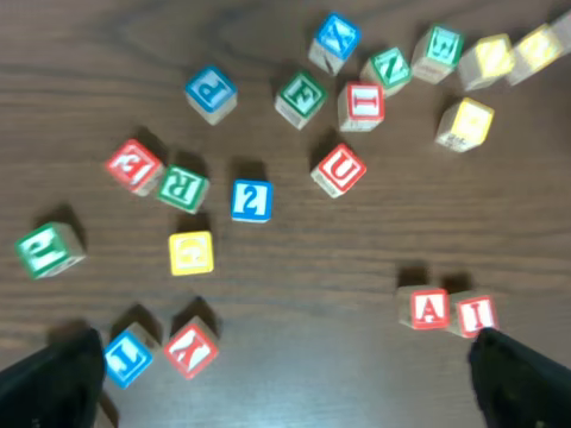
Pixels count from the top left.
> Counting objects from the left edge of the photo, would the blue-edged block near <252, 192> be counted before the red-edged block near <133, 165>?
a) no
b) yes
a) no
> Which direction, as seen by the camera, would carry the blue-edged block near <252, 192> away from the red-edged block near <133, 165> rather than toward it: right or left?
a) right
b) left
a) right
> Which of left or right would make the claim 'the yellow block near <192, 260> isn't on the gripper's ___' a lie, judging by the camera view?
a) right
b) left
b) left
